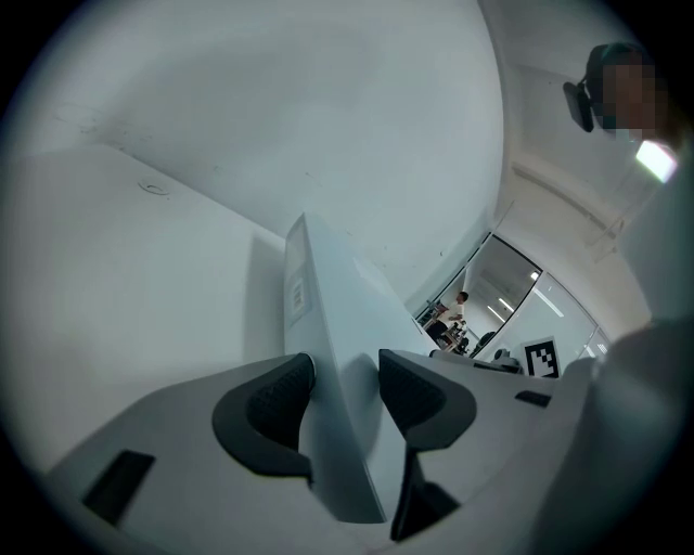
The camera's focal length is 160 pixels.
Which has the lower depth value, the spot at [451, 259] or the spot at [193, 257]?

the spot at [193, 257]

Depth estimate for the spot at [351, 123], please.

about 39.2 centimetres

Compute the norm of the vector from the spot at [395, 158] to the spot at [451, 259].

about 143.1 centimetres

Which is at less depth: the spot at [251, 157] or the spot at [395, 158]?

the spot at [251, 157]

